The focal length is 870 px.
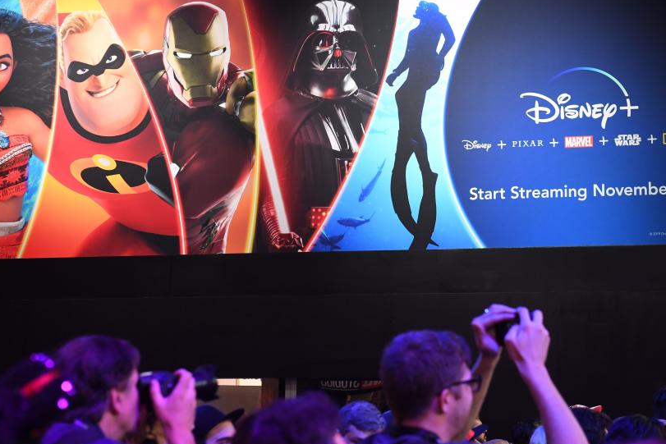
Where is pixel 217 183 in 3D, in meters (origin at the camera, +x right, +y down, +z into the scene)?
(-0.79, -0.26, 5.96)

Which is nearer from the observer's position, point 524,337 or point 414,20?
point 524,337

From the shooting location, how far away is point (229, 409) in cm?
627

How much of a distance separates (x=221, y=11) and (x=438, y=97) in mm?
1655

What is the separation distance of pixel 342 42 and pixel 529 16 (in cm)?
126

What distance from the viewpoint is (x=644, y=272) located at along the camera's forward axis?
5.24 meters

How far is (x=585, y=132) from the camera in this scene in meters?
5.58

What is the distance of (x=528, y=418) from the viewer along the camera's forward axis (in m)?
5.31

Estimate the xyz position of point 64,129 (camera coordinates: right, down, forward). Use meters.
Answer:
(-1.90, -0.66, 6.17)

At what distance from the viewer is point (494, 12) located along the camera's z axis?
570 cm

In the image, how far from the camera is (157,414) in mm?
1893

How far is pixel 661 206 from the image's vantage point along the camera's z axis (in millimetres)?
5438

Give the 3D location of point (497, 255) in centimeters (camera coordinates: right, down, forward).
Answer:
(103, 21, 544)

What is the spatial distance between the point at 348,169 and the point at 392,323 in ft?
3.54

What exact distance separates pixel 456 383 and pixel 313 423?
0.49 m

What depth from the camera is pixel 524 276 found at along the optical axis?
5.39 metres

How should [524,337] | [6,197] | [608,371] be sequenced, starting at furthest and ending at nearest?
[6,197] > [608,371] > [524,337]

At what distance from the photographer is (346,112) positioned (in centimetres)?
584

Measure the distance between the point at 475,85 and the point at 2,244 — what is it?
11.4 feet

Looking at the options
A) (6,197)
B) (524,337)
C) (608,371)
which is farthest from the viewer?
(6,197)

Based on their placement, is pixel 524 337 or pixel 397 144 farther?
pixel 397 144

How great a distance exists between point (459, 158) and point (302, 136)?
1.07 meters

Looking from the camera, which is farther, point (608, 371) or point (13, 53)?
point (13, 53)
